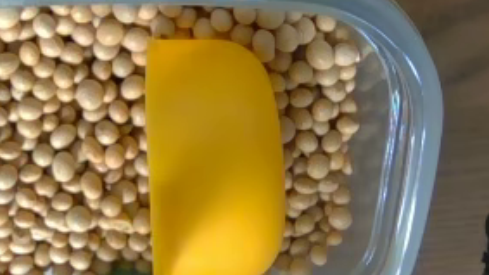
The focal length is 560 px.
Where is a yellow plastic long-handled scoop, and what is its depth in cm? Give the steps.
Position in the image: (215, 166)
Endpoints: (150, 219), (285, 214)
Size in the image = √((285 - 150)² + (219 - 214)²) = 135 px
Real size ≈ 3.4 cm
Distance from the camera = focal length · real size / size in the image = 560 · 3.4 / 135 = 14.1 cm
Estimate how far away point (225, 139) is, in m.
0.133
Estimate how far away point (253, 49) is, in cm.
14.4
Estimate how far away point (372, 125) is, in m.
0.149
